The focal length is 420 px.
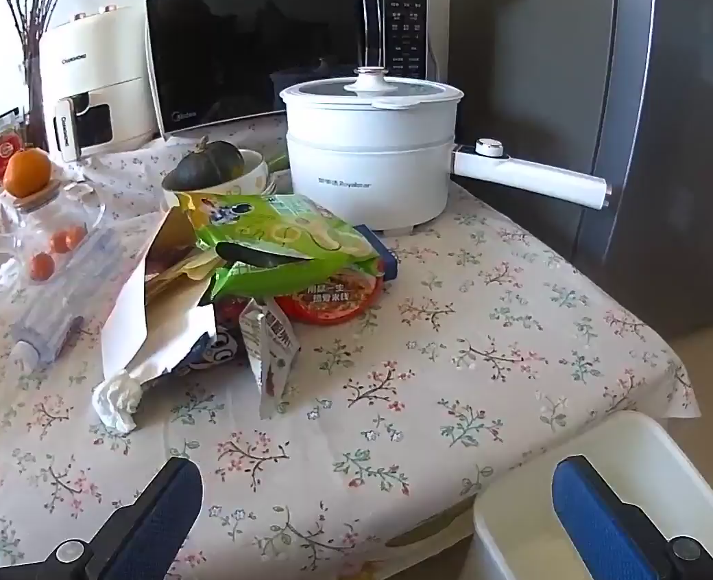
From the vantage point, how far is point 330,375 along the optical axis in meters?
0.341

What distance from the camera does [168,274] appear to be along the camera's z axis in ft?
1.080

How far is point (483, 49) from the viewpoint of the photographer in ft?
2.457

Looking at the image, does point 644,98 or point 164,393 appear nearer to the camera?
point 164,393

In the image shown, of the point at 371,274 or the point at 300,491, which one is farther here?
the point at 371,274

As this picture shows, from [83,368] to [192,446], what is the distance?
174 mm

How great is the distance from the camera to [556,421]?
0.287 m

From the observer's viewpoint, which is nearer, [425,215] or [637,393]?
[637,393]

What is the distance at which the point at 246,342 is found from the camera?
0.317m

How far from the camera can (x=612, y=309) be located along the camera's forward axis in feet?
1.304

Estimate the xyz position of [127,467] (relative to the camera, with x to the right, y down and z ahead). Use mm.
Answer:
(-178, 129, 268)

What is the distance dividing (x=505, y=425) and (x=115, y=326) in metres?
0.339

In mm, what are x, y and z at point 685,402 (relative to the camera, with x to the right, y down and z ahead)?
(349, 109, 335)

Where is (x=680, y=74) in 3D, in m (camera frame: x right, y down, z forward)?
(0.429, -0.314, 0.393)

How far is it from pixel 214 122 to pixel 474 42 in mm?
563

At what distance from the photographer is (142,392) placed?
1.084 feet

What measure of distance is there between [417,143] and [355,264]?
0.184m

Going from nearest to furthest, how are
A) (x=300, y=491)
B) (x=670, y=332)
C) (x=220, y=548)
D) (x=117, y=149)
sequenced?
(x=220, y=548) < (x=300, y=491) < (x=117, y=149) < (x=670, y=332)

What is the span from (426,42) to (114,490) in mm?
735

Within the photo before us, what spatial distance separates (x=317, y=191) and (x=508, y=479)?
38.6cm

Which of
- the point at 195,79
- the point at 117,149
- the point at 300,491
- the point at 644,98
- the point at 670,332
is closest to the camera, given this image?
the point at 300,491

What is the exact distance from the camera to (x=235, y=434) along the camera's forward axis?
0.970 ft

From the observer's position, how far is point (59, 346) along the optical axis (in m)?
0.369
